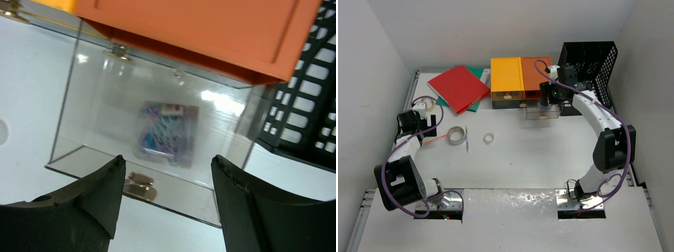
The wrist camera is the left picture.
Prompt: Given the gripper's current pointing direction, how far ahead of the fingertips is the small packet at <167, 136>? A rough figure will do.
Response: The remaining forward travel before the fingers are even with the small packet at <167, 136> is 12 cm.

